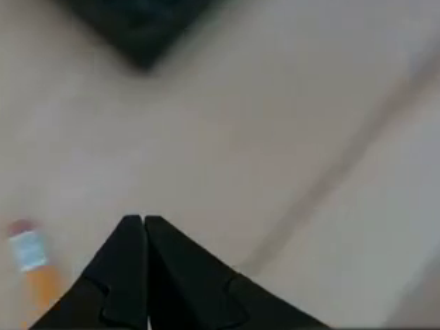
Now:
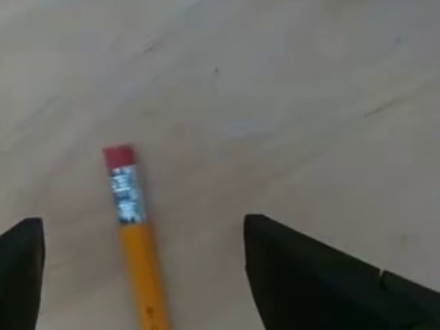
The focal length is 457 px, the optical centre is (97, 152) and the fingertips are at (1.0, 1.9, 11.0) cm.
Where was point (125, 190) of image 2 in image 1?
[31, 246]
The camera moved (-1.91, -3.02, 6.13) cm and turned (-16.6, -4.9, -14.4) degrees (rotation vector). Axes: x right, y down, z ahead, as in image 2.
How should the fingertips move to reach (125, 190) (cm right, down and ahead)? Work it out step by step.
Match in image 1: (31, 246)
Lens distortion: small
Without the rotation = (31, 246) rotated by (16.6, 4.9, 14.4) degrees = (67, 99)
Parallax in y = 99 - 190 = -91 px
Pixels from centre = 99 - 152 = -53 px
Depth = (focal length * move down - pixels from centre * move ahead) / parallax = (457 * (-3.02) - (-53) * 6.13) / (-91) = (-1380.14 - (-324.89)) / (-91) = -1055.25 / (-91) = 11.6 cm
Right of the camera = (x - centre x) * depth / focal length = (125 - 97) * 11.6 / 457 = 0.7 cm
Down from the camera = (y - centre y) * depth / focal length = (190 - 152) * 11.6 / 457 = 1.0 cm
Offset = (right, down, depth) - fingertips = (0.7, 1.0, 11.6) - (1.0, 1.9, 11.0) = (-0.3, -0.9, 0.6) cm
If I closed now, would that point be between the fingertips? maybe
